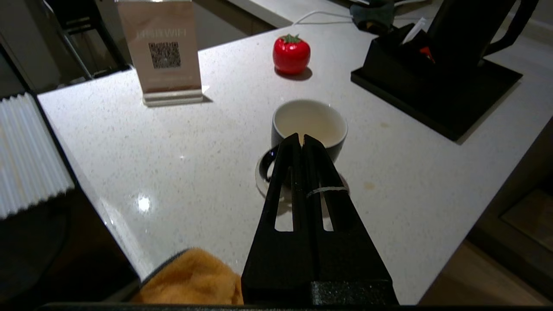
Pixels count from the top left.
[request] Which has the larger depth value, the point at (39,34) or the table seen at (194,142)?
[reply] point at (39,34)
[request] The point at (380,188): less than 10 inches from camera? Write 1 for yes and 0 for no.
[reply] 0
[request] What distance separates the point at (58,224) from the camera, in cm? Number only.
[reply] 18.7
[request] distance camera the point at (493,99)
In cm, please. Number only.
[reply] 58.0
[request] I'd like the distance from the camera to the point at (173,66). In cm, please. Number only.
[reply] 46.7
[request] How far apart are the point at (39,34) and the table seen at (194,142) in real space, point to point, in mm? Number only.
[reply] 1449
